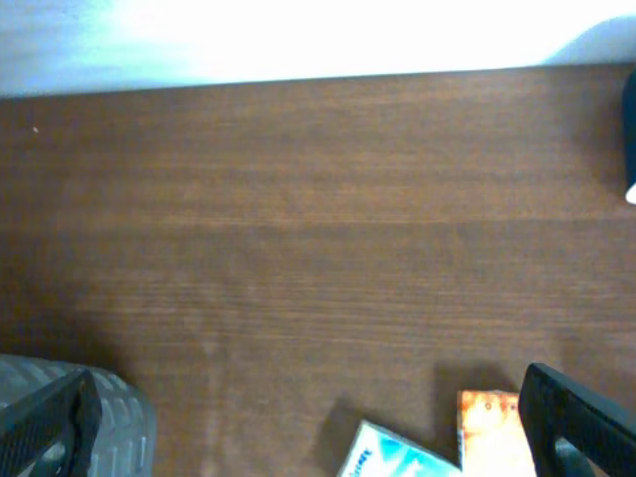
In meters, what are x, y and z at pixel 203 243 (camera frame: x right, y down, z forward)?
(-0.105, 0.004, 0.391)

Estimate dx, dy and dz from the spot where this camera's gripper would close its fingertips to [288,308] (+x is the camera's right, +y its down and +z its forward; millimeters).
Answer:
(-24, 25, 272)

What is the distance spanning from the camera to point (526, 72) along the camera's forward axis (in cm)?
40.2

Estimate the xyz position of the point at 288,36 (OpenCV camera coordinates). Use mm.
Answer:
(-26, -177, 376)

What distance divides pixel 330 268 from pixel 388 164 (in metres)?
0.109

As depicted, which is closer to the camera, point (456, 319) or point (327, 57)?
point (456, 319)

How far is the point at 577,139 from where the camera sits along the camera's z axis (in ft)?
1.246

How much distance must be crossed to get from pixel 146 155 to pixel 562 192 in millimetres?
385

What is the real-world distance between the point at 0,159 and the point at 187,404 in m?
0.325

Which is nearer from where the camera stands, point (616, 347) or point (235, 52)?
point (616, 347)

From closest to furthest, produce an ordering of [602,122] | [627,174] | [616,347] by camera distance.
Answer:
1. [616,347]
2. [627,174]
3. [602,122]

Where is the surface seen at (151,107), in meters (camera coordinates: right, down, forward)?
(-0.171, -0.134, 0.438)

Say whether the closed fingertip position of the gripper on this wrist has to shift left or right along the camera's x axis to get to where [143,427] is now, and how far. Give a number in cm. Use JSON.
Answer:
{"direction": "left", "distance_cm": 13.2}

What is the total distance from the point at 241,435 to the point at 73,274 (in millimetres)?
214

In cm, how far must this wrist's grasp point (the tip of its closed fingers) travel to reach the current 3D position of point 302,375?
26.7

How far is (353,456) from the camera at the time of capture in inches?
12.08

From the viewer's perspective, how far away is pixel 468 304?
0.352 metres

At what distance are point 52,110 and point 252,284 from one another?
0.970 ft

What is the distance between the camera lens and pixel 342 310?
36.1 cm

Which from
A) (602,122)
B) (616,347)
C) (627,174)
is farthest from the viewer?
(602,122)

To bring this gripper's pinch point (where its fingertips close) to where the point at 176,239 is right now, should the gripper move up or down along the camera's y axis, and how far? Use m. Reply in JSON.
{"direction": "up", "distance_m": 0.033}

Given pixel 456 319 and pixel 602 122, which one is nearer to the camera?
pixel 456 319

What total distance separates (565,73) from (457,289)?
23.0 centimetres

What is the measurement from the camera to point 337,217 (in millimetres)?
384

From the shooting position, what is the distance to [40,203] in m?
0.421

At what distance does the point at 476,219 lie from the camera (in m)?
0.370

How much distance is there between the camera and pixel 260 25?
14.36 inches
